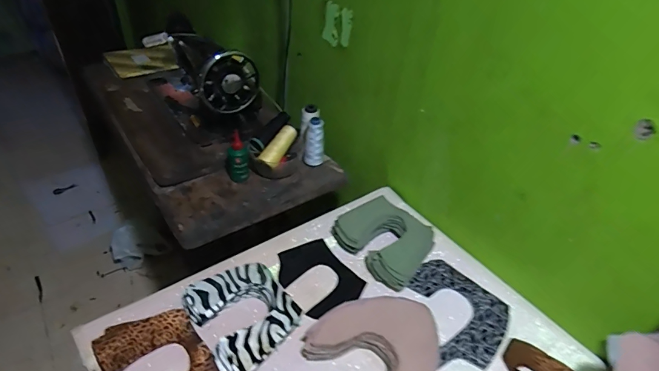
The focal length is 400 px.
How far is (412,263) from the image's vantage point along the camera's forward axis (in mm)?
701

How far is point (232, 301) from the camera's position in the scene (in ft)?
2.061

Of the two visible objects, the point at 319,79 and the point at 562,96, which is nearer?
the point at 562,96

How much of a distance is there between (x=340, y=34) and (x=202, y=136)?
38.6cm

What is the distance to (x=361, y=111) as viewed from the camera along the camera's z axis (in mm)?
860

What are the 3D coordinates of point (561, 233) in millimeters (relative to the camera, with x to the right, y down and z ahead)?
(340, 70, 589)

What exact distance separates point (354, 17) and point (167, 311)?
61.7 cm

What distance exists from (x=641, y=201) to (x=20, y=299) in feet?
5.746

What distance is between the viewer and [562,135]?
53.2cm

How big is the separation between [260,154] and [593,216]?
1.980 feet

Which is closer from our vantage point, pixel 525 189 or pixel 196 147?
pixel 525 189

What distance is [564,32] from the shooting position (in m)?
0.496

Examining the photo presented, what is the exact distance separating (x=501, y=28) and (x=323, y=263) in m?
0.456

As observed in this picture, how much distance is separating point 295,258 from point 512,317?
14.42 inches

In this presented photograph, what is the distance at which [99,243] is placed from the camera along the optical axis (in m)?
1.693

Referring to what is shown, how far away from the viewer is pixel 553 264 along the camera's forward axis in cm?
62.0

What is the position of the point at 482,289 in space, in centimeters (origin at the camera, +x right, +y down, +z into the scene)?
(25.9, 17.6, 68.2)

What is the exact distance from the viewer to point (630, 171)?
48.3 cm

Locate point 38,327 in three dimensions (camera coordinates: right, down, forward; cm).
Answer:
(-95.5, 46.6, 132.3)

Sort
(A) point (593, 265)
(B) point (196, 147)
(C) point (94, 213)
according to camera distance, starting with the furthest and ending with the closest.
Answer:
(C) point (94, 213) > (B) point (196, 147) > (A) point (593, 265)

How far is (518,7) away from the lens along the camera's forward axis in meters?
0.535

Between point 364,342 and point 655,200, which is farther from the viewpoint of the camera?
point 364,342

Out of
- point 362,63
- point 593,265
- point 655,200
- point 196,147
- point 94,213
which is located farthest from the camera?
point 94,213
